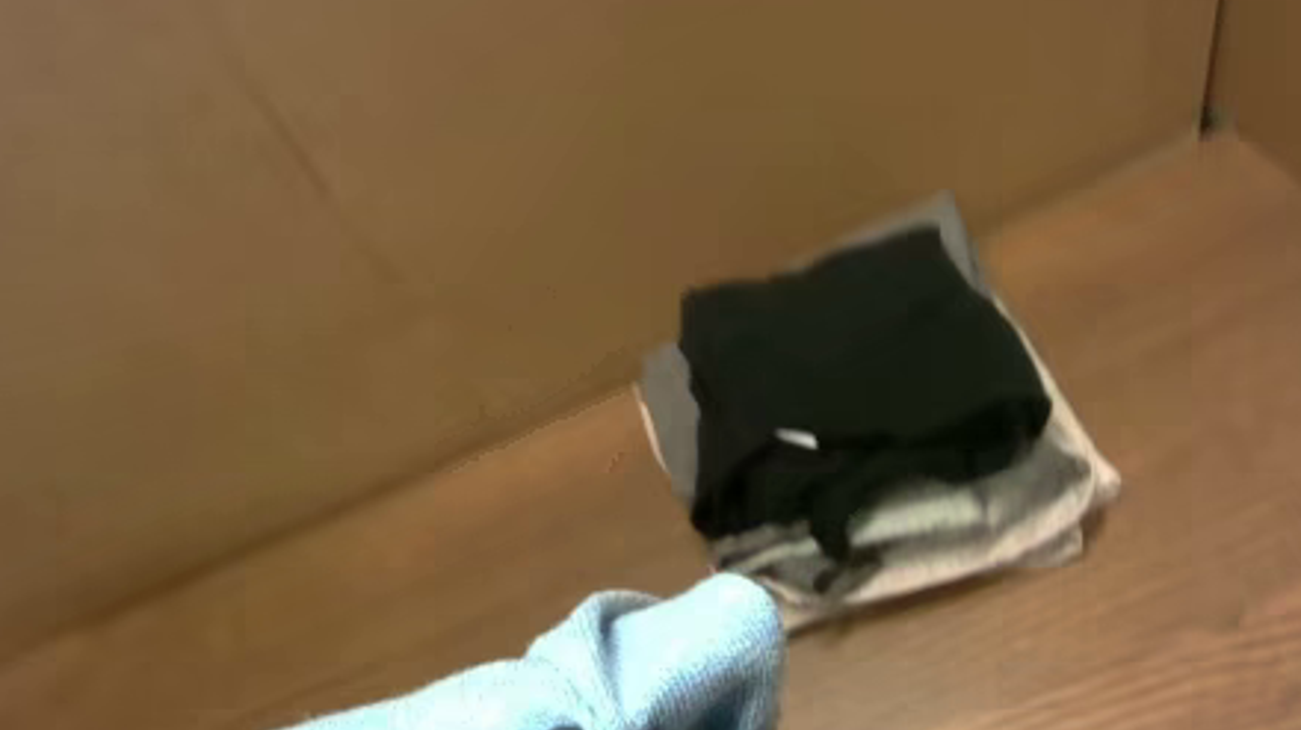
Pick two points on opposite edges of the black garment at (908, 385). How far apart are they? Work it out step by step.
Physical size ≈ 20.7 cm
Edge pixels: (699, 443), (1027, 353)
Size in pixels = sqrt((1027 - 699)^2 + (443 - 353)^2) = 340 px
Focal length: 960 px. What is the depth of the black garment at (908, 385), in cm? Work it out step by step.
Distance from the camera = focal length * physical size / size in pixels = 960 * 20.7 / 340 = 58.4 cm
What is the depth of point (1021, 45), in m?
0.713
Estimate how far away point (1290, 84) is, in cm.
70.6
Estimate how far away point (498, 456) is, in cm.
84.5
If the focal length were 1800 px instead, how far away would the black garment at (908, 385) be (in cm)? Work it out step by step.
Distance from the camera = focal length * physical size / size in pixels = 1800 * 20.7 / 340 = 109.6 cm
